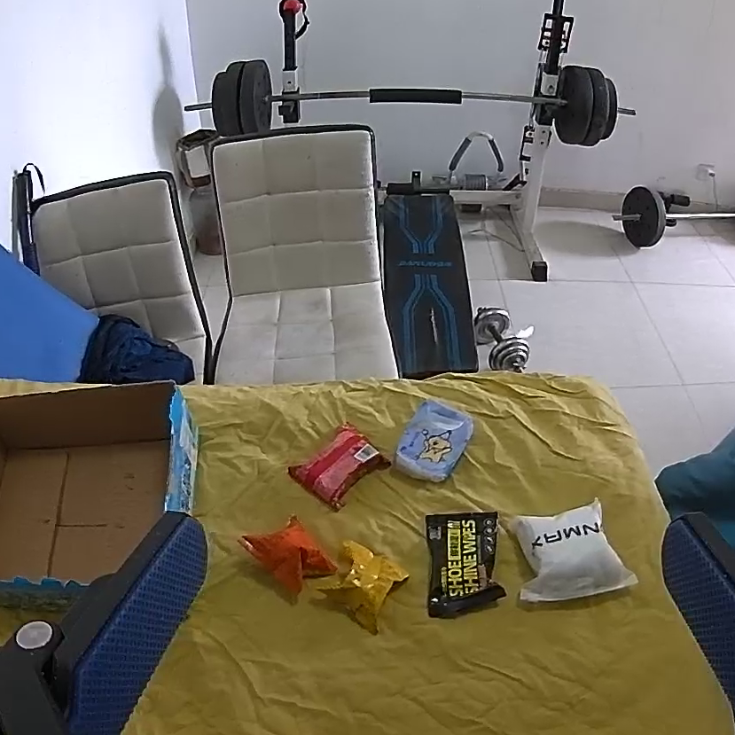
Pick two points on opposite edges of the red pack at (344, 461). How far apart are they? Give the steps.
True size: about 9.3 cm
Edges: (310, 491), (368, 441)
Size in pixels = sqrt((368 - 310)^2 + (491 - 441)^2) = 77 px
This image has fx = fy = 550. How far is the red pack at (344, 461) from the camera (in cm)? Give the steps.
Depth = focal length * true size / size in pixels = 550 * 9.3 / 77 = 66.4 cm
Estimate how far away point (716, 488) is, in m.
0.681
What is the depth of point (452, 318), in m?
1.743
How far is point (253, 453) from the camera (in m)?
0.656
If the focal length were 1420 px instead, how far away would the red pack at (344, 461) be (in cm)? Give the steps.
Depth = focal length * true size / size in pixels = 1420 * 9.3 / 77 = 171.5 cm
